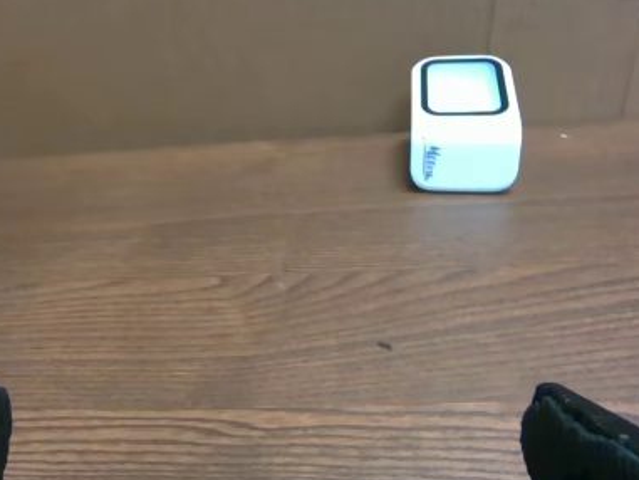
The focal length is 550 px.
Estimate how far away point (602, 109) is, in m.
0.58
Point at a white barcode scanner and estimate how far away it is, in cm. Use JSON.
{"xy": [465, 104], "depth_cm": 47.5}
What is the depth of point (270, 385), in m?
0.32
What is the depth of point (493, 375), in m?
0.31
